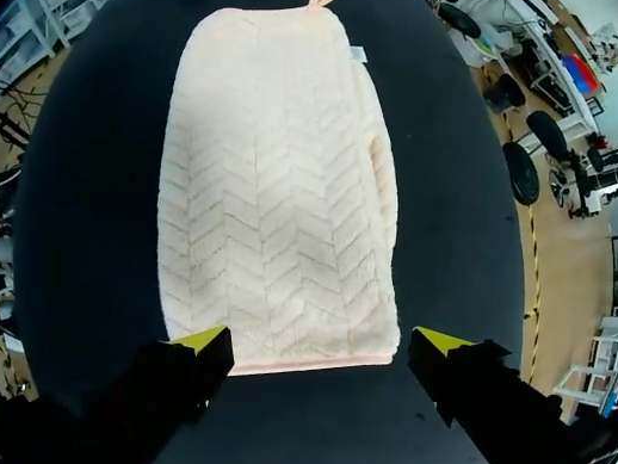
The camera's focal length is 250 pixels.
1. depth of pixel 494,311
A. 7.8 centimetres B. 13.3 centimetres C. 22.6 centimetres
C.
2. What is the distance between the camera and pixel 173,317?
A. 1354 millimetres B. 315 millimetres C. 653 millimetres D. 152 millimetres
D.
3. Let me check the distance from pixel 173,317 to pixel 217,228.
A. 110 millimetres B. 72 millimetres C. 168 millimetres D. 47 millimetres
B.
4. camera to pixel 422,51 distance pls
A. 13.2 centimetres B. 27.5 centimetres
B.
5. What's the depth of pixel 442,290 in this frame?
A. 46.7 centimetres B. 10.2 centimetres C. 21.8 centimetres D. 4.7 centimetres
C.
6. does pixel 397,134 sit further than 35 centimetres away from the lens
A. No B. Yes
A.
